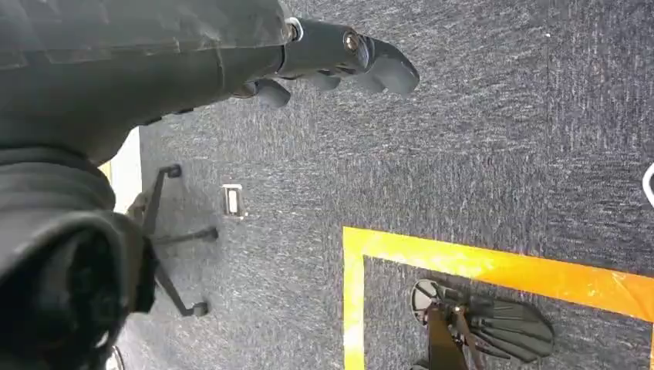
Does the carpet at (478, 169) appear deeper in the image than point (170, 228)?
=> No.
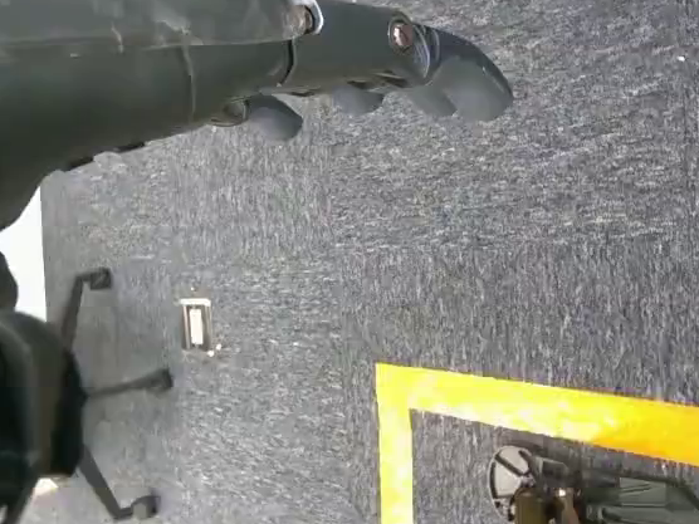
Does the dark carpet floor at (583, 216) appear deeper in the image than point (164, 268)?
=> No.
